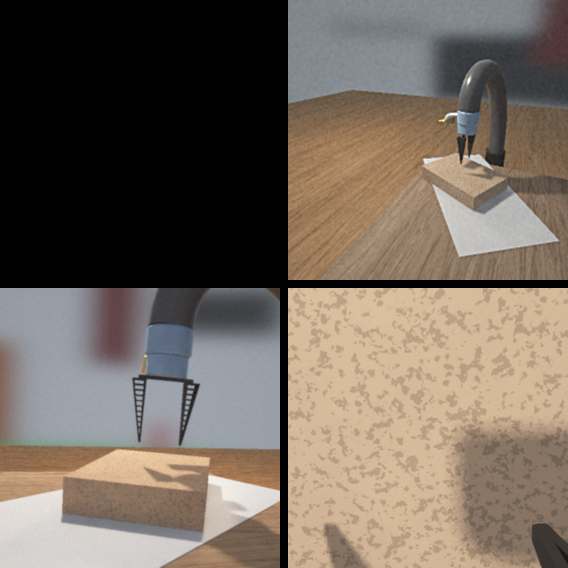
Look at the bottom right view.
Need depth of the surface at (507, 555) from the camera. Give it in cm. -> 18.3 cm.
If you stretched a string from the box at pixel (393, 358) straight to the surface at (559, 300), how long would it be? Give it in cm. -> 4.8 cm.
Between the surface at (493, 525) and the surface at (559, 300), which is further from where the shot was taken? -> The surface at (493, 525).
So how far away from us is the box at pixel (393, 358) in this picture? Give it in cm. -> 15.6 cm.
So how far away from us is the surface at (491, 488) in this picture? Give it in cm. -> 17.3 cm.
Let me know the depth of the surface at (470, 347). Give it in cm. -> 15.5 cm.
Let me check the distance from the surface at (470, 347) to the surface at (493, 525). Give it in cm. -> 5.8 cm.
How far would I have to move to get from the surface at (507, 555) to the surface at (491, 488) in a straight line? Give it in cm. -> 2.5 cm.
